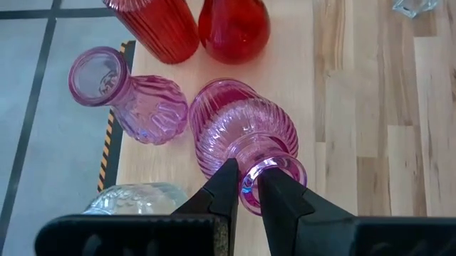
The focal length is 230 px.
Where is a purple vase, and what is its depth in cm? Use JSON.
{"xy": [146, 99], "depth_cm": 16.9}
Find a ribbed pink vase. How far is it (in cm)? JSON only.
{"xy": [243, 127], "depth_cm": 12.1}
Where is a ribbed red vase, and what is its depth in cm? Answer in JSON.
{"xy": [157, 20], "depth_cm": 18.6}
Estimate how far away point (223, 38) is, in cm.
19.9
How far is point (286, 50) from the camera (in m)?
0.23
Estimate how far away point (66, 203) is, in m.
1.30
